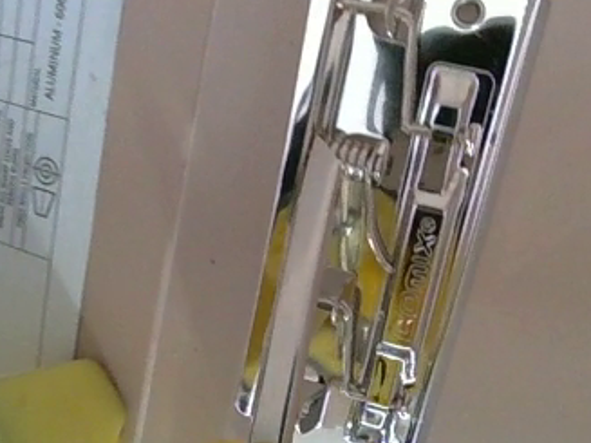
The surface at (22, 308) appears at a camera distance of 15.6 cm.
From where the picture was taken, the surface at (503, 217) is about 11.6 cm away.
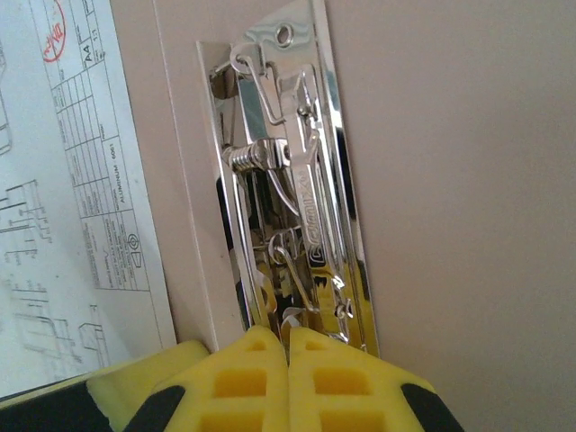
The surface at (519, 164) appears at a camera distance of 6.5 cm.
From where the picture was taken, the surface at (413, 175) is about 7.5 cm away.
